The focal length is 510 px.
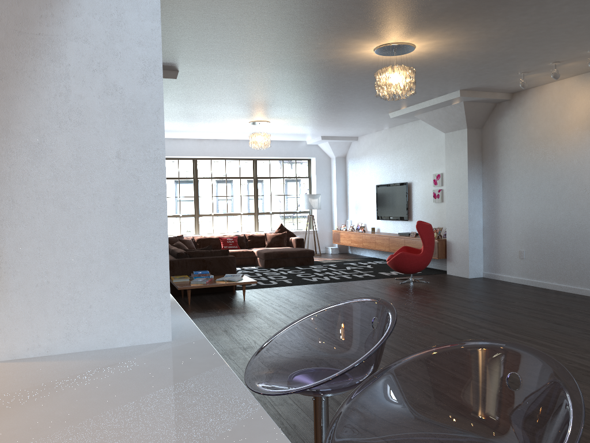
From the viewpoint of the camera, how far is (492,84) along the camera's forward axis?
737 centimetres

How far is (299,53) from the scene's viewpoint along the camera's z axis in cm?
560

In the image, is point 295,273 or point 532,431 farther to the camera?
point 295,273

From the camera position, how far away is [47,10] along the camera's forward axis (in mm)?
1679

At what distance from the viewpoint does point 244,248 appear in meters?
11.9

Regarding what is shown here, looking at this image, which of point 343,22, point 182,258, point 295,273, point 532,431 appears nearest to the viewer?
point 532,431

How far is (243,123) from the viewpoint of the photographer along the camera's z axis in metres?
10.3

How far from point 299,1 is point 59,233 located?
3.17m

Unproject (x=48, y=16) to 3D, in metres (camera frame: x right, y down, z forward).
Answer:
(-0.81, -0.67, 1.68)

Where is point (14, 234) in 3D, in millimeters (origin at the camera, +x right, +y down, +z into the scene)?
(-913, 42, 1661)

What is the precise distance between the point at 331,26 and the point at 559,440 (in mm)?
4445

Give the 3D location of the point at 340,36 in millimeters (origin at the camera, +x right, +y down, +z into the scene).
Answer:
(455, -1834, 5074)

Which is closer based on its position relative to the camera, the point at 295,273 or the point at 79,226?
the point at 79,226

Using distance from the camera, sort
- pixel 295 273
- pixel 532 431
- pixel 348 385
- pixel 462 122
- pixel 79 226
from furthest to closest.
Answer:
pixel 295 273
pixel 462 122
pixel 79 226
pixel 348 385
pixel 532 431

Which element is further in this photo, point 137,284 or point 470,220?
point 470,220

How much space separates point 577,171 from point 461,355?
6809 millimetres

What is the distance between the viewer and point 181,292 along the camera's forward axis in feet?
24.8

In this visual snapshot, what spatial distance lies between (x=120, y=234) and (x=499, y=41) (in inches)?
193

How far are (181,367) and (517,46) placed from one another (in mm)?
5400

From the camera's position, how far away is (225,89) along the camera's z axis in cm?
724

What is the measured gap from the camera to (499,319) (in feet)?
18.7

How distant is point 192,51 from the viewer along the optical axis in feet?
17.8

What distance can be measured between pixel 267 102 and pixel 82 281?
686 cm
